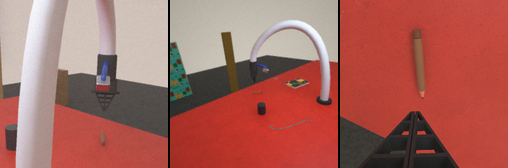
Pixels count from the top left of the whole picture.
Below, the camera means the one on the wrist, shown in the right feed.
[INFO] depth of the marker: 18.4 centimetres
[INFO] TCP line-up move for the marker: right 0.1 centimetres and up 1.7 centimetres
